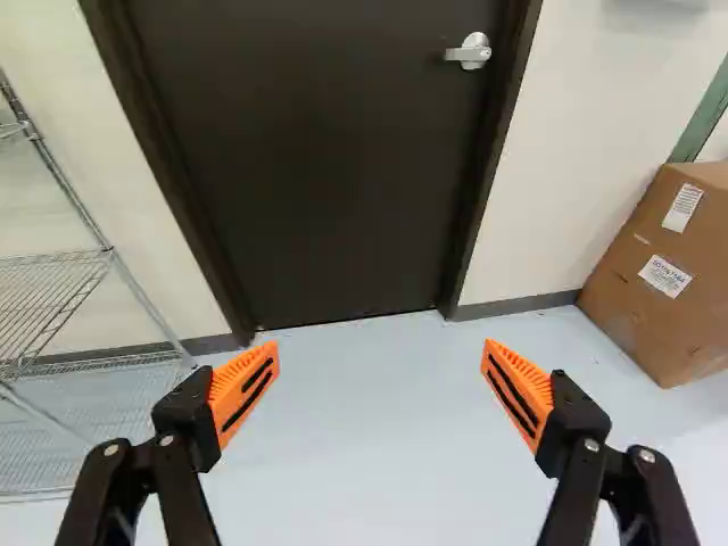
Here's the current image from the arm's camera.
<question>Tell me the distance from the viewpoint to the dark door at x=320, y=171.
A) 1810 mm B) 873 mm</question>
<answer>B</answer>
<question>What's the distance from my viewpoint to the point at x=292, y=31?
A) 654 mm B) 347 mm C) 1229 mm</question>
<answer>A</answer>
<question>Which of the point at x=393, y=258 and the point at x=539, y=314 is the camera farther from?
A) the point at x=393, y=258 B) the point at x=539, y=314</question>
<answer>B</answer>
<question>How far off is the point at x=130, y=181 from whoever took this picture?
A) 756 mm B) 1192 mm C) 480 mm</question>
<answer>A</answer>
